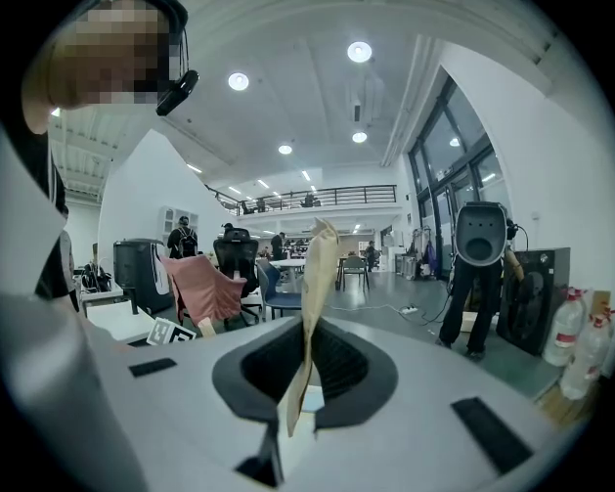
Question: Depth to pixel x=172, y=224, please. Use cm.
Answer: 262.1 cm

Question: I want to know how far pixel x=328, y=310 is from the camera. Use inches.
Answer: 81.5 in

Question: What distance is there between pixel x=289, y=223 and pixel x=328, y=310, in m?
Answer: 5.251 m

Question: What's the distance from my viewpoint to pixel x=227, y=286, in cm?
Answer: 119.7 cm

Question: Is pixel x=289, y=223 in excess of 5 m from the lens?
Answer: yes

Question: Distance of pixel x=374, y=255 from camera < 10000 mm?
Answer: yes

